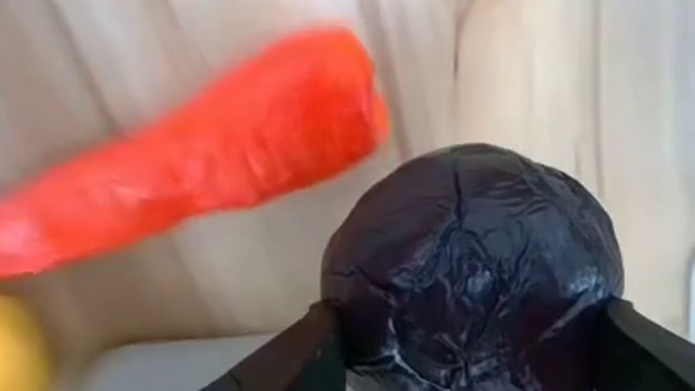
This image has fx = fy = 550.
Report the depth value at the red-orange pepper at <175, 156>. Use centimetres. 14
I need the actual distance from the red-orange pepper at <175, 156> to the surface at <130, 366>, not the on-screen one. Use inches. 3
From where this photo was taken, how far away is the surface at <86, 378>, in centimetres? 17
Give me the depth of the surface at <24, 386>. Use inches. 6
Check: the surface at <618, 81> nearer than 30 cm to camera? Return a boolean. True
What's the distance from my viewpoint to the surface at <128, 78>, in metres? 0.16
